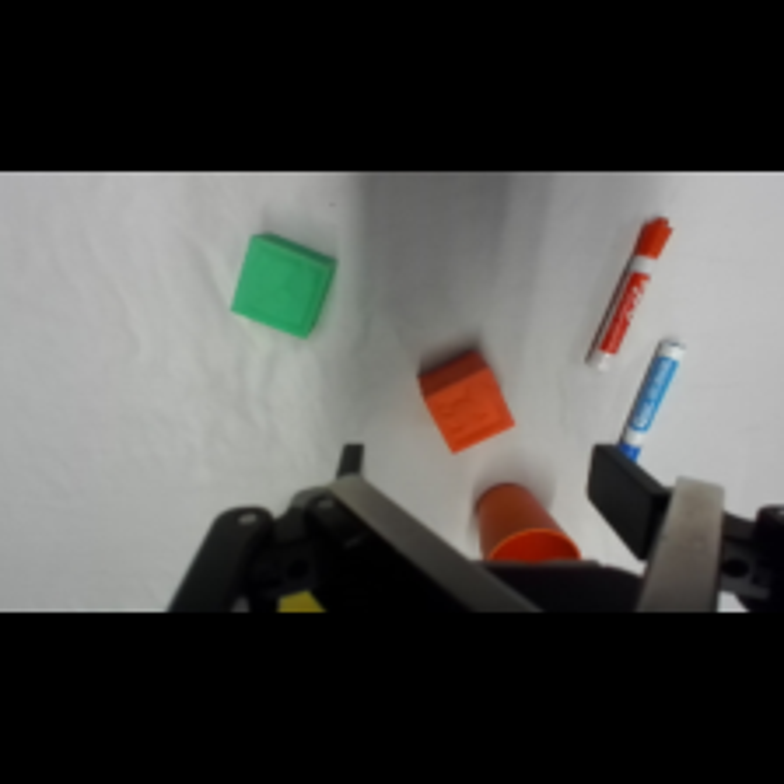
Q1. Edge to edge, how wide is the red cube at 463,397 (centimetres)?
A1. approx. 5.7 cm

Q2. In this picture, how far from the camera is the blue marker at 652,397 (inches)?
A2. approx. 14.9 in

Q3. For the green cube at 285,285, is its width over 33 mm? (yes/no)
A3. yes

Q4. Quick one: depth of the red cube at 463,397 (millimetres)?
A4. approx. 334 mm

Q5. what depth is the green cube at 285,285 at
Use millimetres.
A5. approx. 297 mm

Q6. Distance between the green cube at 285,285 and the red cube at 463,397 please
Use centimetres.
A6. approx. 15.7 cm

